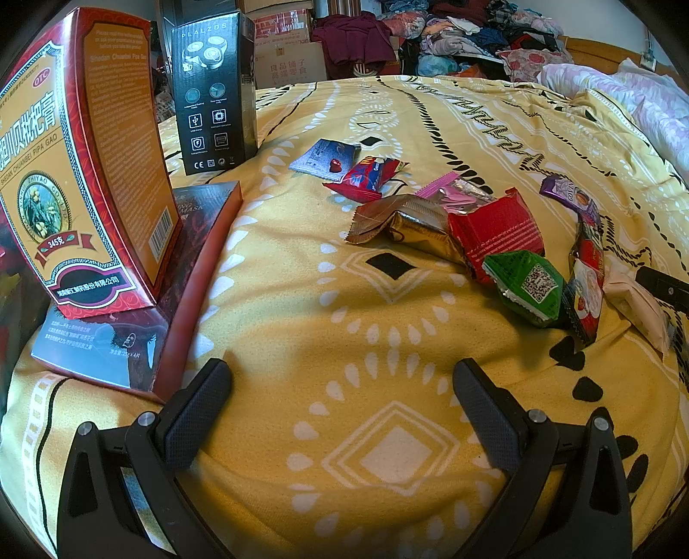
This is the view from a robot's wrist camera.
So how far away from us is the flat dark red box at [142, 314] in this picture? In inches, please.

4.0 inches

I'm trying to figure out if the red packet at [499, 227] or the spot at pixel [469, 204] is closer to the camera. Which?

the red packet at [499, 227]

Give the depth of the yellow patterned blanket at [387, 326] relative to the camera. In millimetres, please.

110 millimetres

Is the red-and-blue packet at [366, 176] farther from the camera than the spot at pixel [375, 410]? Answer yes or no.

yes

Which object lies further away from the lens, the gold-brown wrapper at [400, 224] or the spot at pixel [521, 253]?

the gold-brown wrapper at [400, 224]

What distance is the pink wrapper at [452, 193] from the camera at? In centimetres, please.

16.7 centimetres

